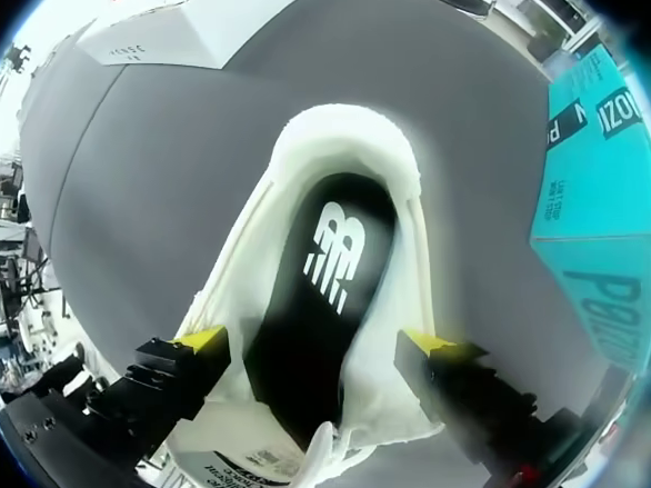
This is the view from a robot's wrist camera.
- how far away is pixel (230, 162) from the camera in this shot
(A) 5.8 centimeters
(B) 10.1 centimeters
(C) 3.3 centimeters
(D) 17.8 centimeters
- (D)
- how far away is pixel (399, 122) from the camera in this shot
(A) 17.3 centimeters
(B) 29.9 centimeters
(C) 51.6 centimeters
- (A)
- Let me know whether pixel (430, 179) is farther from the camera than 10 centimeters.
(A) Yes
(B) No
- (A)
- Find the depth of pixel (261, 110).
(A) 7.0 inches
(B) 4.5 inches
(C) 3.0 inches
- (A)
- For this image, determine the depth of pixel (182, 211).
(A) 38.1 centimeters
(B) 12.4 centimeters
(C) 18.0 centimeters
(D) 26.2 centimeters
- (C)
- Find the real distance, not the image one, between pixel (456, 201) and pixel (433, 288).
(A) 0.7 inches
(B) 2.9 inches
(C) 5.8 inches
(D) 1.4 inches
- (B)
